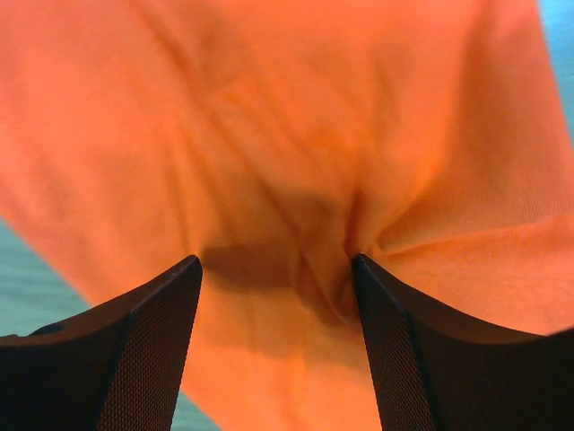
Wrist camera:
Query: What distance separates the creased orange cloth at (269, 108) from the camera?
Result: 12.9 centimetres
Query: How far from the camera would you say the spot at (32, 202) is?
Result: 15.8 centimetres
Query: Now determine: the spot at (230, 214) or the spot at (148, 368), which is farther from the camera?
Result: the spot at (230, 214)
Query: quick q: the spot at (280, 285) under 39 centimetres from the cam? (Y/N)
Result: Y
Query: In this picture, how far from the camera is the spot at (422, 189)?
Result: 13.3 centimetres
